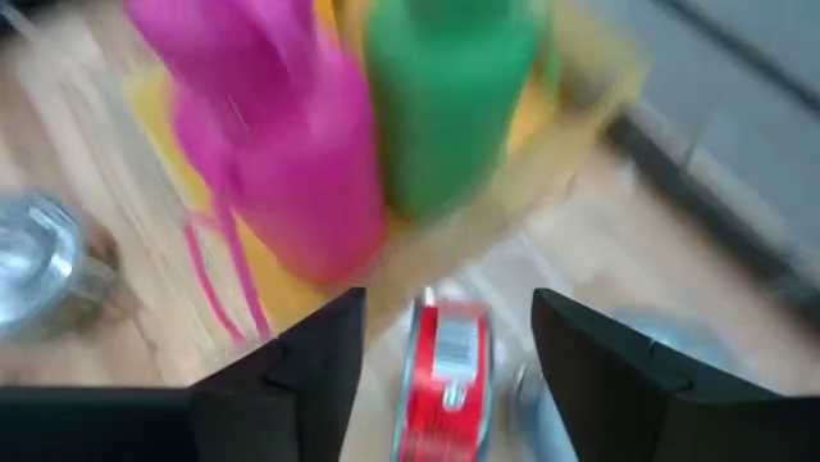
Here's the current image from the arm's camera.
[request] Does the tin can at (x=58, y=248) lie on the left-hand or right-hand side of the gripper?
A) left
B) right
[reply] A
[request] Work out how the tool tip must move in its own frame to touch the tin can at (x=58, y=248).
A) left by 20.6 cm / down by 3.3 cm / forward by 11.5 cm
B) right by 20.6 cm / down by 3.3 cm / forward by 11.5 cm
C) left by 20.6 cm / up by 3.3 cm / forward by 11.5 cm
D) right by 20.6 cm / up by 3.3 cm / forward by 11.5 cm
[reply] A
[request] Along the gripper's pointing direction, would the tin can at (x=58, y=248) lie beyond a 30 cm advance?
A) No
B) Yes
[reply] A
